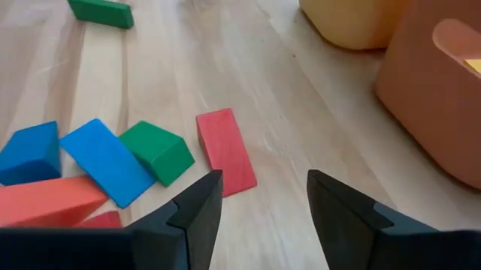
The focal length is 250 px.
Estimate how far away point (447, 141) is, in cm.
18.4
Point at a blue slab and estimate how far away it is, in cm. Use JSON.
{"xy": [101, 154], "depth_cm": 17.0}
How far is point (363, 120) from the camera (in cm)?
23.3
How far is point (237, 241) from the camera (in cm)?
15.8
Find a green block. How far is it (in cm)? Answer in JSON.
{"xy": [159, 149], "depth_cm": 17.2}
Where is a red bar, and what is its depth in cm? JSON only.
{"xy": [218, 128], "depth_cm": 18.8}
